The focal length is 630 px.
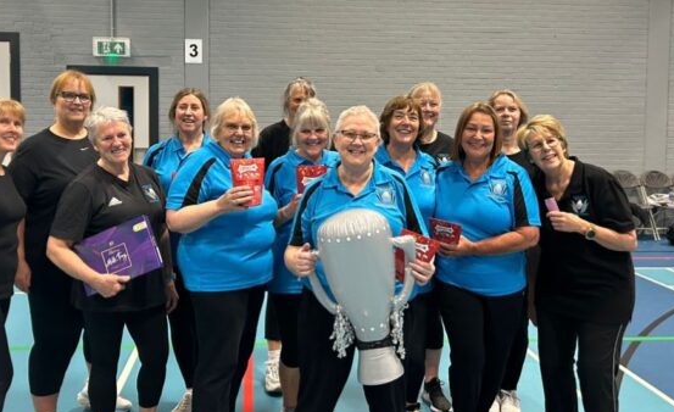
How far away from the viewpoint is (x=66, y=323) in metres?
3.34

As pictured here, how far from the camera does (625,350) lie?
5.26 metres

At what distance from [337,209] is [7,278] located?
156 cm

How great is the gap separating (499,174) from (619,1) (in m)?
8.87

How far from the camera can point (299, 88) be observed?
4288 millimetres

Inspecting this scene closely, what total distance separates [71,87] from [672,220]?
10398 mm

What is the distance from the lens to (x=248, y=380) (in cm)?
453

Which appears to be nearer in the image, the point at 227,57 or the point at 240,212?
the point at 240,212

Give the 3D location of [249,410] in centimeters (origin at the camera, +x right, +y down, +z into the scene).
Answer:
(-57, 132, 407)

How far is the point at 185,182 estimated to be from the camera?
9.63 ft

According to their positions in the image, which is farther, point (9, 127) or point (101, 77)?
point (101, 77)

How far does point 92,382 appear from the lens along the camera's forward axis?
3.12 meters

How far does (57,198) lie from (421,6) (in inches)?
325

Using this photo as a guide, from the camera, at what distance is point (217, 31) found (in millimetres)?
9979

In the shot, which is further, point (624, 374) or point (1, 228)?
point (624, 374)

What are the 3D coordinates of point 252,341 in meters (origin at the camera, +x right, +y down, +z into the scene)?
(-0.45, 0.72, 3.36)

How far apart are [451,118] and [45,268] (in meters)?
8.35

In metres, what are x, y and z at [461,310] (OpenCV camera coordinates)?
(0.63, 0.53, 3.23)

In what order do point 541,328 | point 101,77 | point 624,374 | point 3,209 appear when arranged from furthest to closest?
point 101,77 > point 624,374 > point 541,328 > point 3,209

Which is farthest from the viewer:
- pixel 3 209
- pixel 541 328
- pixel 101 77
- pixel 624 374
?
pixel 101 77

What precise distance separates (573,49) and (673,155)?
2.51 metres

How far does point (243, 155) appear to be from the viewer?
10.3ft

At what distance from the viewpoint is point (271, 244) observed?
3.12 metres
